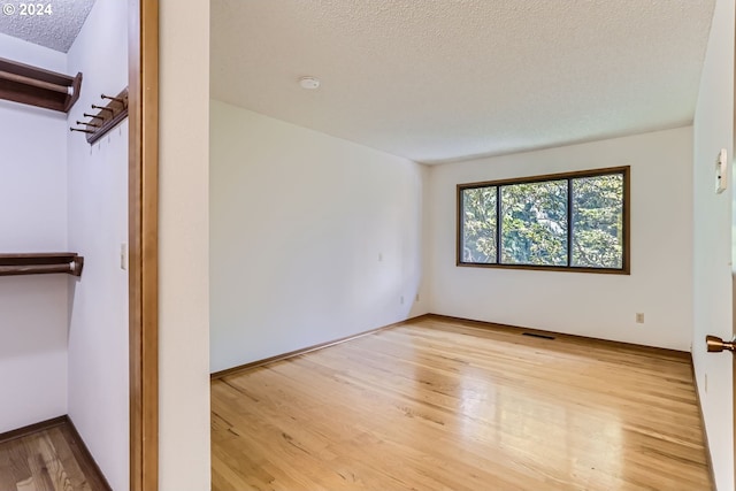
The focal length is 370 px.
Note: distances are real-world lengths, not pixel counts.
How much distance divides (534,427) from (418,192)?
12.7 feet

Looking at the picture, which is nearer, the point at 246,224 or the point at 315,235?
the point at 246,224

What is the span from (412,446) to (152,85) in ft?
7.12

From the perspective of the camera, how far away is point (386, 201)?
504 centimetres

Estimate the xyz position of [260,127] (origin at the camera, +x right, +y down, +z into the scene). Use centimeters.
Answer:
(-102, -112, 347)

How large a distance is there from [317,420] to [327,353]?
4.74 ft

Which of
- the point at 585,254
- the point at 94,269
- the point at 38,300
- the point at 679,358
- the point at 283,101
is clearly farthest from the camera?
the point at 585,254

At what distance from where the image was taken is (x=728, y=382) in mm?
1354

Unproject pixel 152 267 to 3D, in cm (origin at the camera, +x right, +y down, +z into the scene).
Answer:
(-76, 8, 129)

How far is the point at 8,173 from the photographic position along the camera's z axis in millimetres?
2107

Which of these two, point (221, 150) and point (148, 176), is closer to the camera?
point (148, 176)

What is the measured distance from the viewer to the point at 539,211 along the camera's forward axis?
484 cm

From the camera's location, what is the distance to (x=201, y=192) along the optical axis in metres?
1.40

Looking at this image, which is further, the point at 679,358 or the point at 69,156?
the point at 679,358

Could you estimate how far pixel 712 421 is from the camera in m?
1.91

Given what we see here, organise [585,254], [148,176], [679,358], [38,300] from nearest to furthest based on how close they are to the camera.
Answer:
[148,176] < [38,300] < [679,358] < [585,254]

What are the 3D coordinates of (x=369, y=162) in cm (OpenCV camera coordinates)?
(2, -107, 473)

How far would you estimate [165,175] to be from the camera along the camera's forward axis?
1319 millimetres

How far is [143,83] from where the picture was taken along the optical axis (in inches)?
49.8

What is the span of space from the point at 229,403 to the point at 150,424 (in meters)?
1.51

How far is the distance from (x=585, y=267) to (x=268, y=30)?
169 inches

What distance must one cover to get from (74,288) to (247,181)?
5.27 feet

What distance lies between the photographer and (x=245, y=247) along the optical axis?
3355 mm
